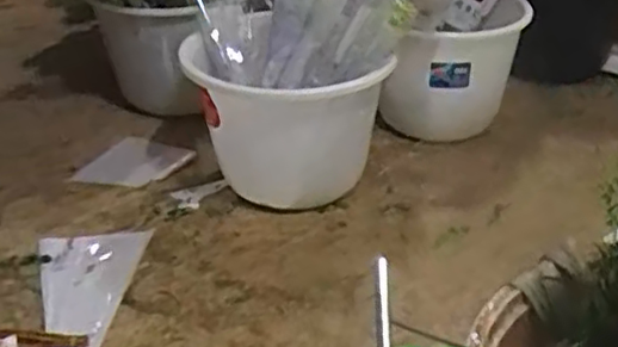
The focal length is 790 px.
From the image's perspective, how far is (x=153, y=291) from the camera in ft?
7.560

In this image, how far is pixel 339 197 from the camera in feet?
8.980

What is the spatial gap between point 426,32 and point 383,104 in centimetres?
31.1

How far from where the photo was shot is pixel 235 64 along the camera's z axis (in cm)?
278.6

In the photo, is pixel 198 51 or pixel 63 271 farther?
pixel 198 51

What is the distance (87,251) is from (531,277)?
1.428 m

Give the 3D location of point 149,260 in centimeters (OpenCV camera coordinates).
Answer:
(-47.1, 26.0, 242.1)

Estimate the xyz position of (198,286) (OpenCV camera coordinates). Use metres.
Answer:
(-0.317, 0.330, 2.344)

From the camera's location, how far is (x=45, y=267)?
2366 mm

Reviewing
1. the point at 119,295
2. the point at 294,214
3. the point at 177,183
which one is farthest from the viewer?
the point at 177,183

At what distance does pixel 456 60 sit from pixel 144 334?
1431 millimetres

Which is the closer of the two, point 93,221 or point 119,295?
point 119,295

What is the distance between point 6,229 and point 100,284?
17.63 inches

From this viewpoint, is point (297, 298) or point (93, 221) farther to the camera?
point (93, 221)

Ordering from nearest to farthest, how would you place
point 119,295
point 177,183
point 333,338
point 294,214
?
point 333,338
point 119,295
point 294,214
point 177,183

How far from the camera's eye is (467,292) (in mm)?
2287

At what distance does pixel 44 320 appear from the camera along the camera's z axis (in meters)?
2.143

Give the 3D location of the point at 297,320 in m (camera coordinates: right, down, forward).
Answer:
(-0.029, 0.394, 2.131)

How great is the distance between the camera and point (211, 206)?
2662 millimetres

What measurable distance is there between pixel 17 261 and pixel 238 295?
2.202ft

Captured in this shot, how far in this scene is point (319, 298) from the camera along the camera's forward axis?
2.176 metres

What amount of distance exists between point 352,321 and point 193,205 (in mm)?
807

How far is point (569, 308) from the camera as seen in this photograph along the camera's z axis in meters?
1.418
